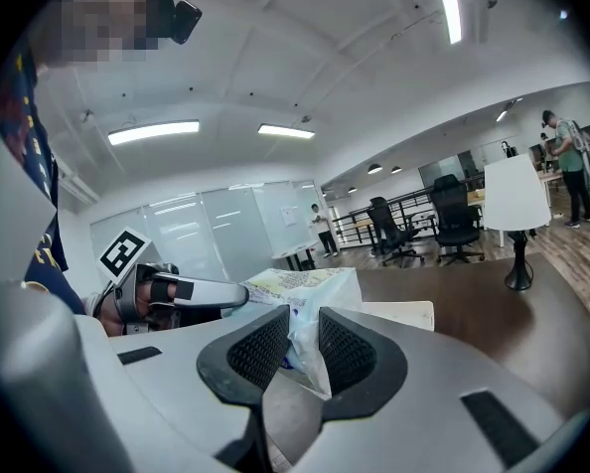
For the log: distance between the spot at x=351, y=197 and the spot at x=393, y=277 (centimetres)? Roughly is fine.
678 centimetres
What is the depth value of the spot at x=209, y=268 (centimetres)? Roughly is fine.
246 centimetres
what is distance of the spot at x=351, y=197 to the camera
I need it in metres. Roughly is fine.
6.68 metres
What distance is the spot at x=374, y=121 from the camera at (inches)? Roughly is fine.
104 inches
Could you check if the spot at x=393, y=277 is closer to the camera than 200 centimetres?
Yes
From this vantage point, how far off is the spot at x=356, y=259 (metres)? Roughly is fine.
3.20 metres
